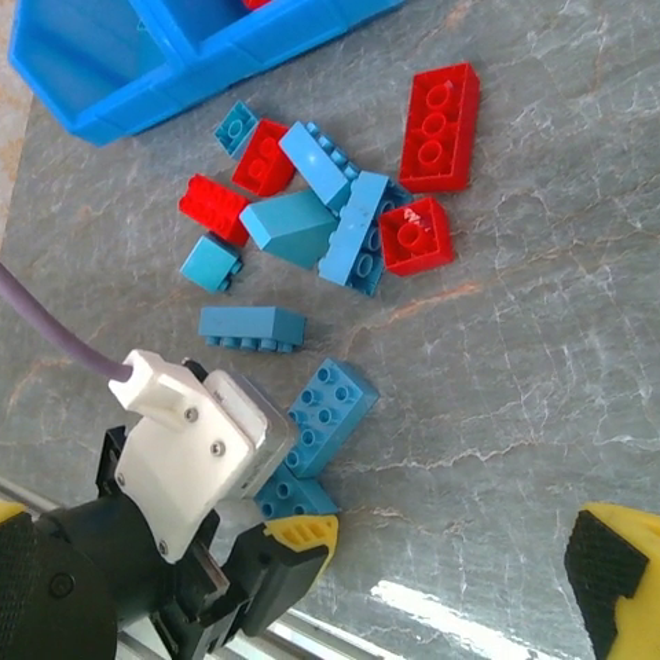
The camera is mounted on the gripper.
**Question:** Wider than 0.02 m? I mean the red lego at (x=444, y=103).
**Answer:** yes

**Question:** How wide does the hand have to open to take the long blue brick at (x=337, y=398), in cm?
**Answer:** About 3.6 cm across.

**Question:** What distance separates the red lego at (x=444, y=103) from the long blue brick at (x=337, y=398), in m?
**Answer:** Just about 0.168 m.

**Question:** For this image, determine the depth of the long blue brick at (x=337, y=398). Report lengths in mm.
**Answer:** 293 mm.

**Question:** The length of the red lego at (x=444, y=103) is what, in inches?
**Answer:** 2.7 in or so.

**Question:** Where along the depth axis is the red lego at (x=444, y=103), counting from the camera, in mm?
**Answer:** I'd say 285 mm.

